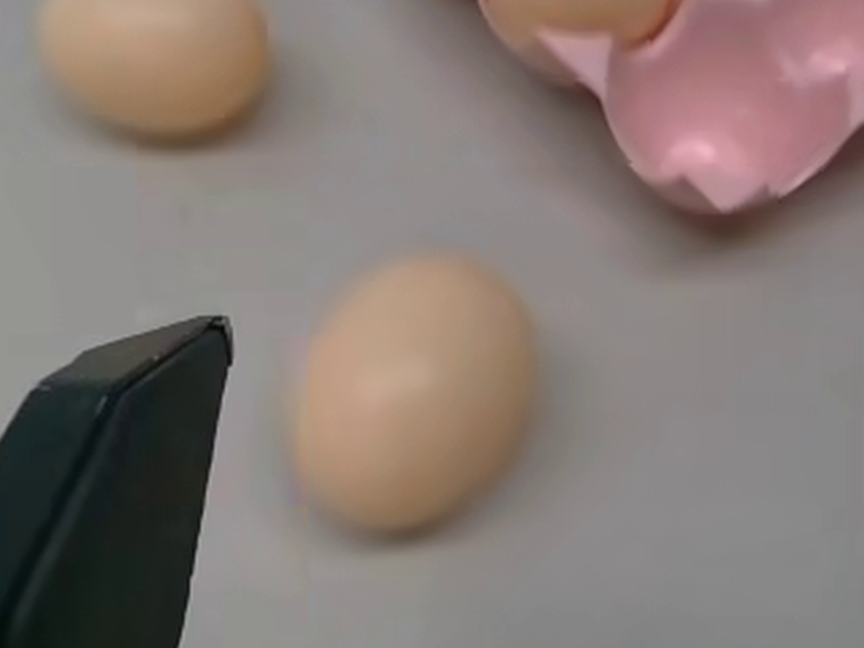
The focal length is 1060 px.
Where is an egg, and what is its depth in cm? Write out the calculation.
Position in the image: (410, 419)
Opposite edges: (380, 530), (451, 258)
Size in pixels = sqrt((451 - 380)^2 + (530 - 258)^2) = 281 px
Real size: about 4.6 cm
Depth = focal length * real size / size in pixels = 1060 * 4.6 / 281 = 17.4 cm
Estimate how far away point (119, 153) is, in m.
0.226
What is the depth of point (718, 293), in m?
0.214
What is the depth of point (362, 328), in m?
0.165
